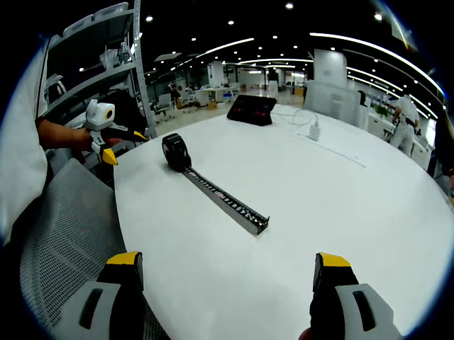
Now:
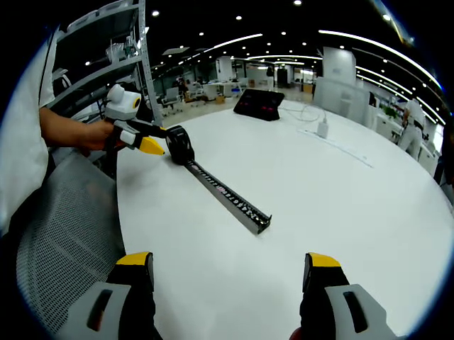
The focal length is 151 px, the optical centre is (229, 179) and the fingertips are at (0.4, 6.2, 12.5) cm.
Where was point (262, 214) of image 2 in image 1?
[260, 216]
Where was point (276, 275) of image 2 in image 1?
[278, 273]
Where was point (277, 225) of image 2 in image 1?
[275, 226]
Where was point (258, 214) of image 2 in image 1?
[256, 217]
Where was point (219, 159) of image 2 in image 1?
[215, 165]
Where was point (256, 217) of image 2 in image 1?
[254, 219]
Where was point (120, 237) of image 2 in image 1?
[122, 246]
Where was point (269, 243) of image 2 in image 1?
[269, 243]
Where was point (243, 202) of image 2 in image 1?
[241, 206]
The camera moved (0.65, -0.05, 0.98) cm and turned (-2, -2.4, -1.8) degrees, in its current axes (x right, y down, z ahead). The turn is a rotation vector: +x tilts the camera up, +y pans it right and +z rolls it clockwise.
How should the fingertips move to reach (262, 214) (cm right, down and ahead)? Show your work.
In image 1: (260, 216)
Lens distortion: small
Corrected for the turn = (260, 216) rotated by (2, 2.4, 1.8) degrees = (265, 212)
Parallax in x = 265 - 262 = 3 px, too small to triangulate
Estimated depth ≈ 20.3 cm
Right of the camera ≈ 4.6 cm
Down from the camera ≈ 5.0 cm
Offset = (right, down, depth) - fingertips = (4.6, 5.0, 20.3) - (0.4, 6.2, 12.5) = (4.2, -1.2, 7.8) cm
Would the fingertips close on that exact spot? no
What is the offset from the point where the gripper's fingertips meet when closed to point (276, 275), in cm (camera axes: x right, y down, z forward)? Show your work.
In image 1: (278, 273)
Lens distortion: too large to triangulate
Estimated depth ≈ 14.0 cm
Right of the camera ≈ 5.3 cm
Down from the camera ≈ 10.9 cm
Offset = (right, down, depth) - fingertips = (5.3, 10.9, 14.0) - (0.4, 6.2, 12.5) = (4.9, 4.7, 1.5) cm
Would the fingertips close on that exact spot? no
